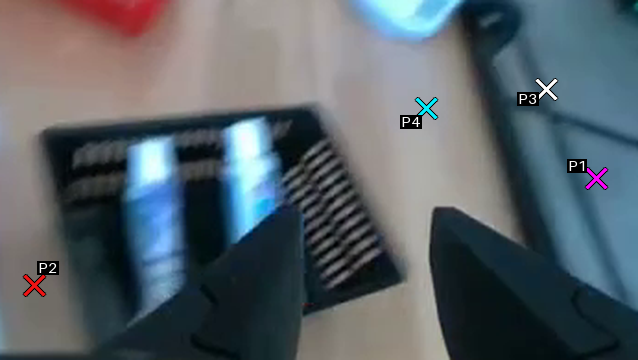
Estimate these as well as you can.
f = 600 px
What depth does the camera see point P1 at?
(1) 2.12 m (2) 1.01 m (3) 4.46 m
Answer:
(1) 2.12 m
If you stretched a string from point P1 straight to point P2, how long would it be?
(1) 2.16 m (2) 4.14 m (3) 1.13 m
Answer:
(1) 2.16 m
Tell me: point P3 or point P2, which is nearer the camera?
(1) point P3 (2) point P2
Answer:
(2) point P2
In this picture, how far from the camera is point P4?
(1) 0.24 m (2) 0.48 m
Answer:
(2) 0.48 m
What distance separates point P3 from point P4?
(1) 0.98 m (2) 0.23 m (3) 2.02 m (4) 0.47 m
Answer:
(3) 2.02 m
